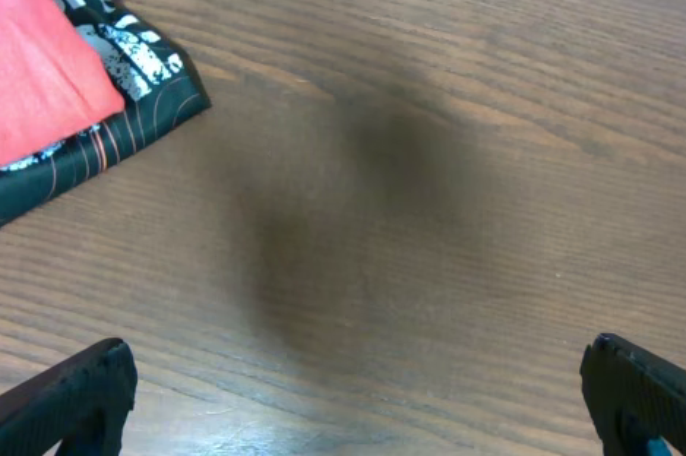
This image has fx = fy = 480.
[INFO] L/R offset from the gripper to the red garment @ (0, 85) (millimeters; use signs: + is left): +158
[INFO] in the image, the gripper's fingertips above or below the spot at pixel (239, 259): below
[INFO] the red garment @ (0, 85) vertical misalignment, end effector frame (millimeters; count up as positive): +24
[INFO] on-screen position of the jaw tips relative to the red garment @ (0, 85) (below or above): below
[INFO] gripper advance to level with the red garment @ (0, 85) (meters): 0.14
